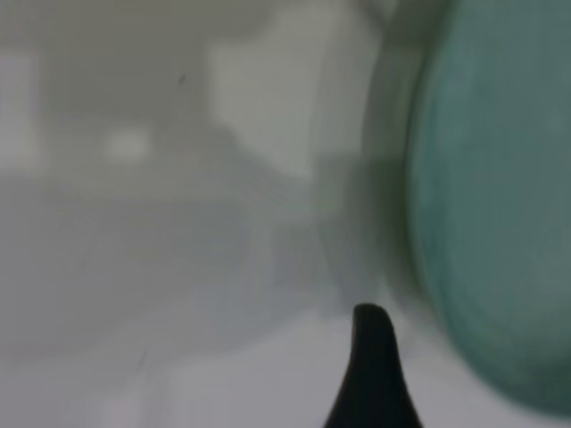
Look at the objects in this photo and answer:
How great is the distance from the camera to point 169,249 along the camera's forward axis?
171 millimetres

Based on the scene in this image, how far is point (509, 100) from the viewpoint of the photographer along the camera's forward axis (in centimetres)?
18.8

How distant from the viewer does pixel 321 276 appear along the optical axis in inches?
7.48

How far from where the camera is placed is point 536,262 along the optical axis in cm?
21.3

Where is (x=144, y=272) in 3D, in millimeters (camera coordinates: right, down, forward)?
(-46, 16, 170)

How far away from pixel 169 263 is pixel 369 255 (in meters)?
0.070

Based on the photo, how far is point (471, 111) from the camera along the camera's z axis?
185 millimetres

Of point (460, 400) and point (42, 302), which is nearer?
point (42, 302)

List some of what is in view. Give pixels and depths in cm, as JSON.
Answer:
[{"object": "plate", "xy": [499, 224], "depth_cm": 20.2}]

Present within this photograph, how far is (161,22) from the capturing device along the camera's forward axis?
15.7 cm

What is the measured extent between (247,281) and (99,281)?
1.82 inches

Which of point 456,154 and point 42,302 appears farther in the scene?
point 456,154

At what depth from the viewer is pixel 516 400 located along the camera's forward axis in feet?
0.723

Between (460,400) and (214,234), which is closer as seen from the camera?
(214,234)

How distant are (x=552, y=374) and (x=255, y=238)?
14.0cm

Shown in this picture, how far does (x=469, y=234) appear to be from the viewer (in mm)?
198

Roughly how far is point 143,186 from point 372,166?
76mm

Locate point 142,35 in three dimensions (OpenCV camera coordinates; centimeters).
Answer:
(-4.2, -5.3, 15.6)
